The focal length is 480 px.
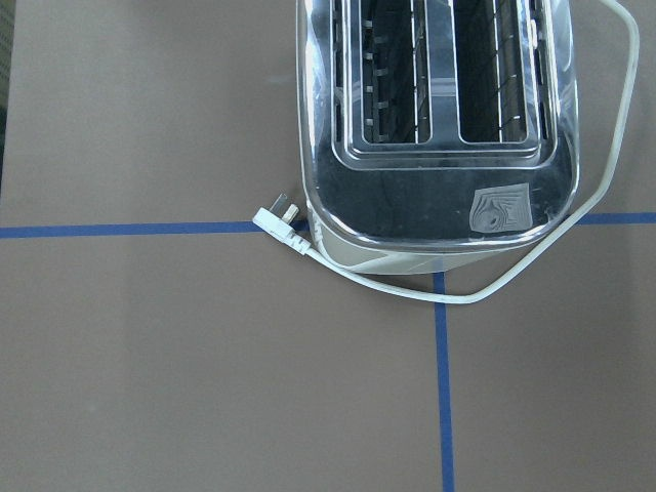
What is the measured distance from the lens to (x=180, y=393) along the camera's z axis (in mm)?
418

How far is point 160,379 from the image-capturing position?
0.420m

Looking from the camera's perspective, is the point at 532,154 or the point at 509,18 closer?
the point at 532,154

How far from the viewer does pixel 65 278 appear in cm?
43.1

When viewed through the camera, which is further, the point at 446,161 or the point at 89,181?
the point at 89,181

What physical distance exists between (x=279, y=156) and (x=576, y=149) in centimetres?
26.2

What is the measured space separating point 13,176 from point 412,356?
403 mm

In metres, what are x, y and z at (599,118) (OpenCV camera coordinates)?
(0.260, -0.124, 0.454)

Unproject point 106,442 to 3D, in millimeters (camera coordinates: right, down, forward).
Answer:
(-193, 169, 412)

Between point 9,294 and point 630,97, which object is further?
point 630,97

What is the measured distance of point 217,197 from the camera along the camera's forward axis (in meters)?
0.442

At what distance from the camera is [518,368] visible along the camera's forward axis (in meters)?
0.423

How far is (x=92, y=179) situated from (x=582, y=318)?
18.39 inches

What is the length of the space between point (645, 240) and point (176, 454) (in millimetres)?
464

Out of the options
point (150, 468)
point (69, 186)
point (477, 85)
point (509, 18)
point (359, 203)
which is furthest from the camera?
point (69, 186)

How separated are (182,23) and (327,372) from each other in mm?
363

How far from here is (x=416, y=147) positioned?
0.258 metres

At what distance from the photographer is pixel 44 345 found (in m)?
0.422

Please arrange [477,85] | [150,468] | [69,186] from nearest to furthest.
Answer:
[477,85], [150,468], [69,186]

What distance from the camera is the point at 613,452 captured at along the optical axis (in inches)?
16.27

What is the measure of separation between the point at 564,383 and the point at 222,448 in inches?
12.02

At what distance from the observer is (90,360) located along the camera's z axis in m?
0.421

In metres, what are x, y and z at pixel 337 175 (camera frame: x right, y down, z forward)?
(0.005, -0.039, 0.255)
